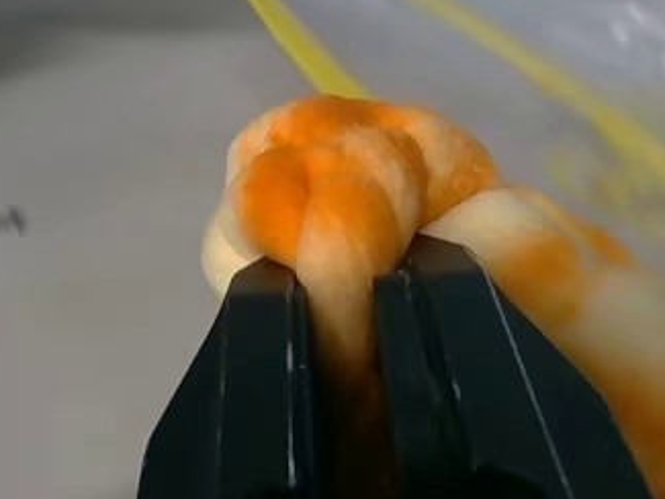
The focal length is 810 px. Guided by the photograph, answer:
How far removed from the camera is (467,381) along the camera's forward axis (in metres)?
0.067

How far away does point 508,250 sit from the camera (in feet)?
0.317

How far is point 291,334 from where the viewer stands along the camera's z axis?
73mm

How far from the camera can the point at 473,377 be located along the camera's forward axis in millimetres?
68

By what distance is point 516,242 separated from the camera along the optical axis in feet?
0.320

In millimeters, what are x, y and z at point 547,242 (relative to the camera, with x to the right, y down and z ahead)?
(26, -1, 99)

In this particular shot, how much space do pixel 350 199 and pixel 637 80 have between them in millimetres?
182

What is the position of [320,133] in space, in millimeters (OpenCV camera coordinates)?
(-2, -14, 100)

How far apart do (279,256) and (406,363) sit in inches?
0.89

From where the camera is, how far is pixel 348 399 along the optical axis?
76 millimetres

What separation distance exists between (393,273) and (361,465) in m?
0.021

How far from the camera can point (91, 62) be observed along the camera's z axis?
0.709 ft

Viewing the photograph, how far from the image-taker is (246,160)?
0.331ft

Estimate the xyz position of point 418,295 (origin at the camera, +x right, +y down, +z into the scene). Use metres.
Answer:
(0.008, 0.004, 0.079)

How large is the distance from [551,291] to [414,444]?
0.124 feet

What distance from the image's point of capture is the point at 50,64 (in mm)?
214
